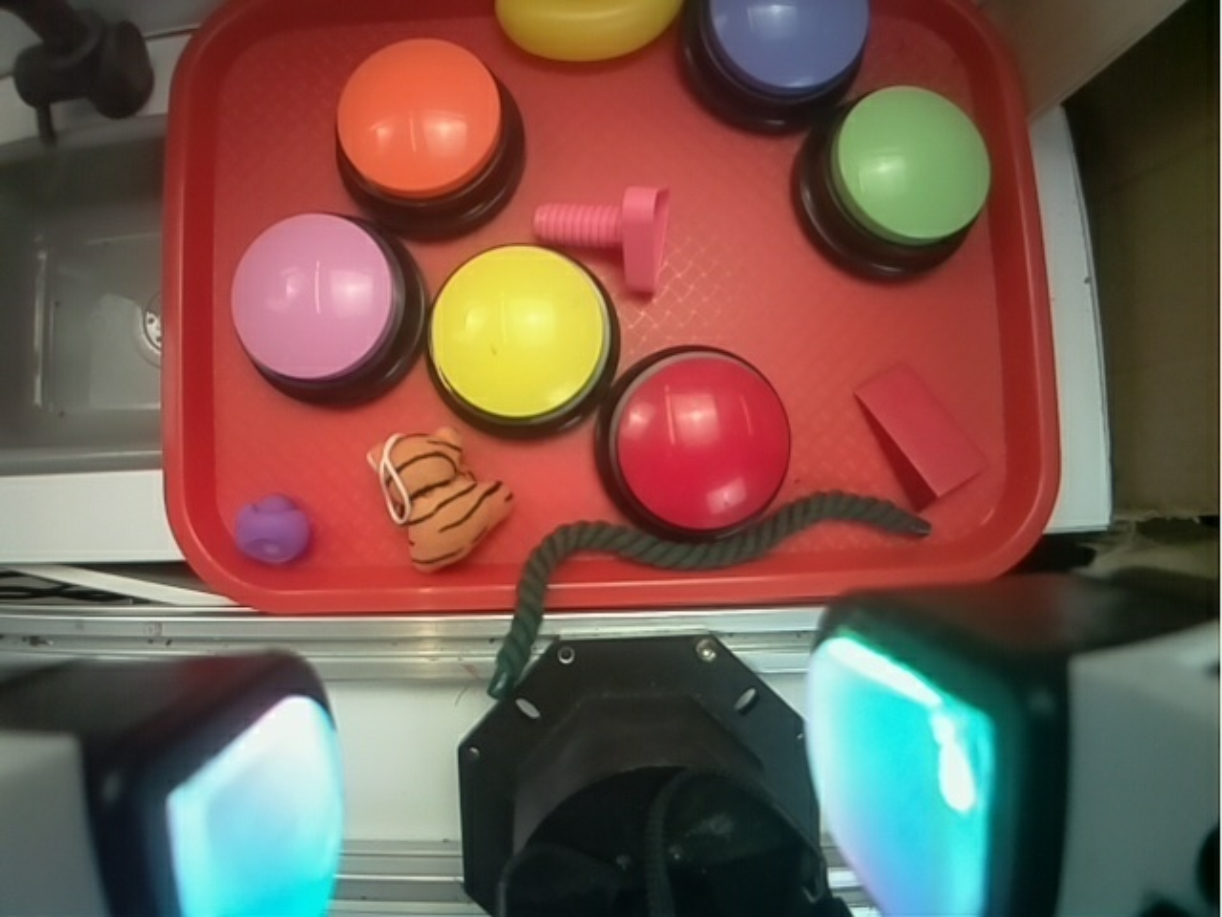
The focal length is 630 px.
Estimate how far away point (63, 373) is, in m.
0.308
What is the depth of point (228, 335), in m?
0.297
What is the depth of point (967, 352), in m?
0.292
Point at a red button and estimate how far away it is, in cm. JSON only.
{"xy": [701, 436], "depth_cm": 25.7}
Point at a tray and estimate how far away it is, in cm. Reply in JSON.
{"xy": [201, 287], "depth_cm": 29.4}
